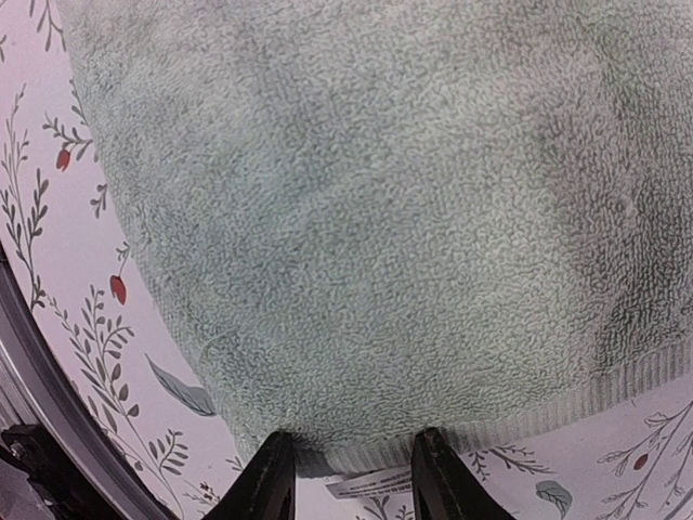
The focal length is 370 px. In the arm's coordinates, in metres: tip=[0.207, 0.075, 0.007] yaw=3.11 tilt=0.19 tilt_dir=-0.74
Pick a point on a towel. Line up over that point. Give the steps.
Towel: pixel (405, 216)
Going straight down, the gripper lands at: (353, 443)
Gap right in the picture ≈ 0.012 m
Gap up in the picture ≈ 0.063 m
Picture right, in the arm's axes = (cos(yaw), sin(yaw)) = (cos(3.11), sin(3.11)) = (-1.000, 0.032)
Picture up, in the arm's axes = (-sin(yaw), cos(yaw)) = (-0.032, -1.000)
Move = gap right × picture right + gap up × picture up = 0.012 × (-1.000, 0.032) + 0.063 × (-0.032, -1.000) = (-0.014, -0.063) m
Goal = tip + move = (0.207, 0.075) + (-0.014, -0.063) = (0.193, 0.012) m
Distance to move = √((-0.014)² + (-0.063)²) = 0.065 m
Lined up before the move (within 0.02 m)? 0.065 ≥ 0.02, so no
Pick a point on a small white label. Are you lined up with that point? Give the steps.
Small white label: pixel (393, 481)
Going straight down, the gripper lands at: (353, 443)
Gap right in the picture ≈ 0.013 m
Gap up in the picture ≈ -0.018 m
Picture right, in the arm's axes = (cos(yaw), sin(yaw)) = (cos(3.11), sin(3.11)) = (-1.000, 0.032)
Picture up, in the arm's axes = (-sin(yaw), cos(yaw)) = (-0.032, -1.000)
Move = gap right × picture right + gap up × picture up = 0.013 × (-1.000, 0.032) + (-0.018) × (-0.032, -1.000) = (-0.012, 0.018) m
Goal = tip + move = (0.207, 0.075) + (-0.012, 0.018) = (0.195, 0.093) m
Distance to move = √((-0.012)² + 0.018²) = 0.022 m
Lined up (within 0.02 m)? 0.022 ≥ 0.02, so no
